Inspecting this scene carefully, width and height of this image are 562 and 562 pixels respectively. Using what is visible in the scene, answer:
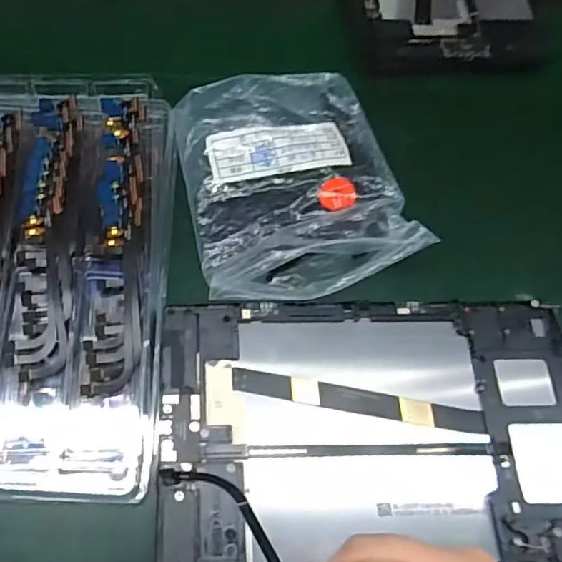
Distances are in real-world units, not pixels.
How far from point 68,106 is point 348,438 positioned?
0.928 ft

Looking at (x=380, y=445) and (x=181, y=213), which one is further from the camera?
(x=181, y=213)

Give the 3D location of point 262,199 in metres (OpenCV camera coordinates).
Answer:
(-0.014, -0.055, 0.370)

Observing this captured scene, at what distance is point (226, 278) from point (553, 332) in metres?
0.198

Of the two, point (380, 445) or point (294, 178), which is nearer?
point (380, 445)

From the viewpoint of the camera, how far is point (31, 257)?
312 mm

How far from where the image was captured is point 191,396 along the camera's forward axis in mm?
293

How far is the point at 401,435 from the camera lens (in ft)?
0.986

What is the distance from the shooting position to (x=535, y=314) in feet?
1.131

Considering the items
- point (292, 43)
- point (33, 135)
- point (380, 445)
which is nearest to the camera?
point (380, 445)

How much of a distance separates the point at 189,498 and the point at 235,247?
16.1cm

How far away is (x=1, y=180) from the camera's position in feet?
1.086

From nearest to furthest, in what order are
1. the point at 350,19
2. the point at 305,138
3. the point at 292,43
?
the point at 305,138 → the point at 350,19 → the point at 292,43

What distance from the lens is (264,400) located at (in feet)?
0.977

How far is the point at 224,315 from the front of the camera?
31.5 cm

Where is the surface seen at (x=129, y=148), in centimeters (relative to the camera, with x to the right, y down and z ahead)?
(-10.2, -8.9, 35.7)

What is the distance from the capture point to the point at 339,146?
39.1cm

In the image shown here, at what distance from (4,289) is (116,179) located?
100 mm

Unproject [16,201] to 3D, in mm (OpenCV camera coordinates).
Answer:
(-167, -50, 325)

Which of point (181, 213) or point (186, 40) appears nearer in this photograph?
point (181, 213)

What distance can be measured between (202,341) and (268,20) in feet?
2.698

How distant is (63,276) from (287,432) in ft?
0.525

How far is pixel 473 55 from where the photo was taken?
17.83 inches
